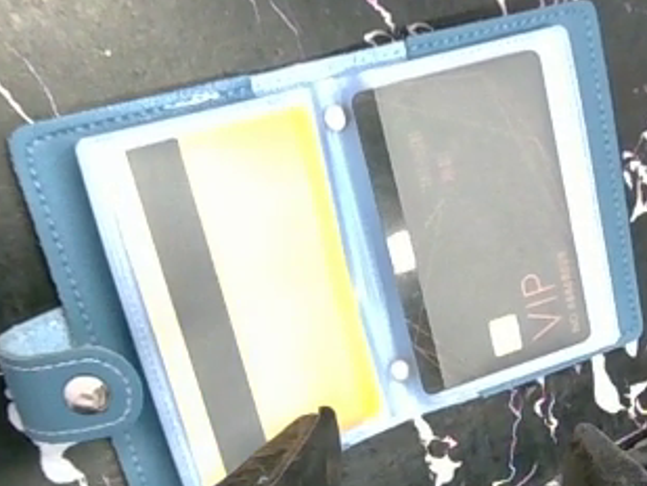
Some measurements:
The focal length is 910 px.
**Question:** What is the longest dimension of the dark credit card? Tell me briefly.
**Answer:** Approximately 0.085 meters.

**Question:** Determine the physical width of the dark credit card. Tell me briefly.
**Answer:** 0.052 meters wide.

**Question:** Camera distance of the card holder? Tell me briefly.
**Answer:** Close to 0.233 meters.

**Question:** What's the z-distance of the dark credit card from the camera? Tell me briefly.
**Answer:** About 0.240 meters.

